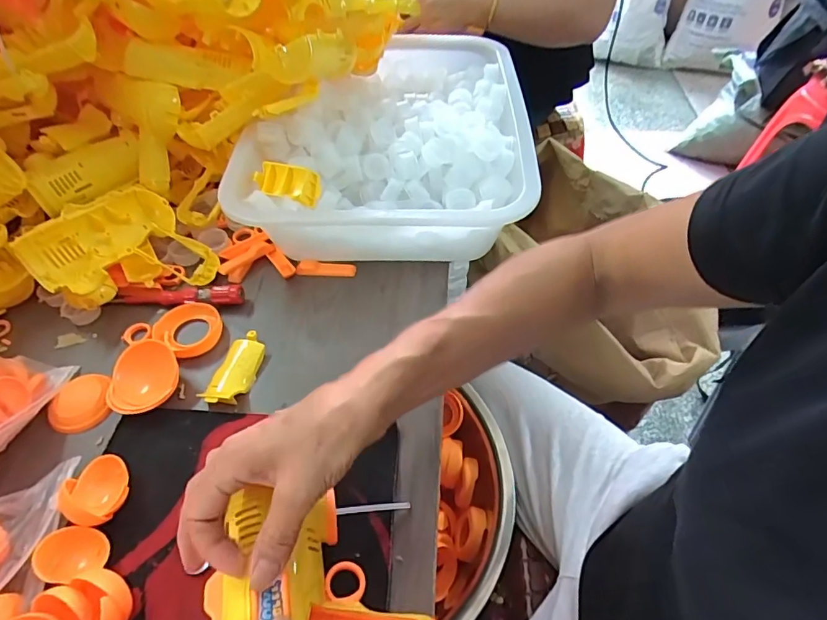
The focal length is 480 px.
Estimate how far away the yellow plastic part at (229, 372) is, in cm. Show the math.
Opposite edges: (255, 330), (208, 404)
Real size ≈ 7.6 cm
Apparent size = sqrt((255 - 208)^2 + (404 - 330)^2) = 88 px
Distance = focal length * real size / apparent size = 480 * 7.6 / 88 = 41.5 cm
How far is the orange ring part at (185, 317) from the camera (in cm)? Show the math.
Opposite edges: (152, 330), (223, 330)
Real size ≈ 6.6 cm
Apparent size = 223 - 152 = 71 px
Distance = focal length * real size / apparent size = 480 * 6.6 / 71 = 44.6 cm
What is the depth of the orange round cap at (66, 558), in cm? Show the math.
Opposite edges: (33, 571), (108, 539)
Real size ≈ 5.4 cm
Apparent size = sqrt((108 - 33)^2 + (571 - 539)^2) = 82 px
Distance = focal length * real size / apparent size = 480 * 5.4 / 82 = 31.6 cm
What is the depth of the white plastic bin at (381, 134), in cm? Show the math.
Opposite edges: (218, 186), (541, 186)
Real size ≈ 38.0 cm
Apparent size = 541 - 218 = 323 px
Distance = focal length * real size / apparent size = 480 * 38.0 / 323 = 56.5 cm
